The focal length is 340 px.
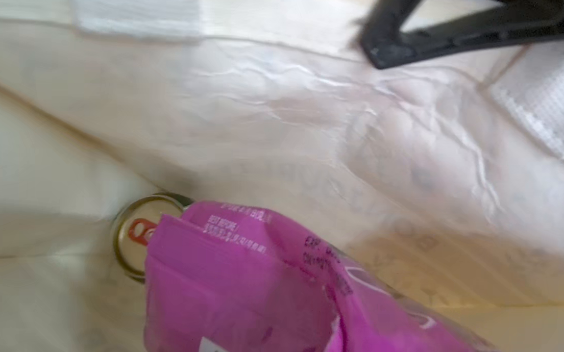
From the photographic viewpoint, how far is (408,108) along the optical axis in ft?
0.479

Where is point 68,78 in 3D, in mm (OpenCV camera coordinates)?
(-82, -36, 153)

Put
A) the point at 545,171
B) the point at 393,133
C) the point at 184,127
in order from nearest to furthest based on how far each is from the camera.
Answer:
the point at 545,171 < the point at 393,133 < the point at 184,127

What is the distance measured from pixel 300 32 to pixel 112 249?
0.211 meters

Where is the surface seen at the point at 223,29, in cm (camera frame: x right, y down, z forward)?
(-2.0, -4.9, 12.8)

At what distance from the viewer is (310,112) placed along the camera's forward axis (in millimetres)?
164

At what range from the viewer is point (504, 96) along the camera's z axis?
0.389 ft

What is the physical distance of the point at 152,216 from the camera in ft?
0.869

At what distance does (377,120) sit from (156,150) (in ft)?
0.418

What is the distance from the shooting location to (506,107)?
4.72 inches

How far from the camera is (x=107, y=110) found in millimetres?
173

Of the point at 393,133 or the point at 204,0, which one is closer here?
the point at 204,0

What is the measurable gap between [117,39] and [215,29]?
0.112 feet

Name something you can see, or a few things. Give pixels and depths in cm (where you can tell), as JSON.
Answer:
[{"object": "purple snack pouch", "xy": [279, 305]}, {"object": "gold-topped can", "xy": [134, 236], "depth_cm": 26.2}]

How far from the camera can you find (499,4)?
0.351 feet

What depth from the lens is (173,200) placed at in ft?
0.879

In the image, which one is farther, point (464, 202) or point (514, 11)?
point (464, 202)

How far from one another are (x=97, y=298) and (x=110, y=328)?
0.022 meters
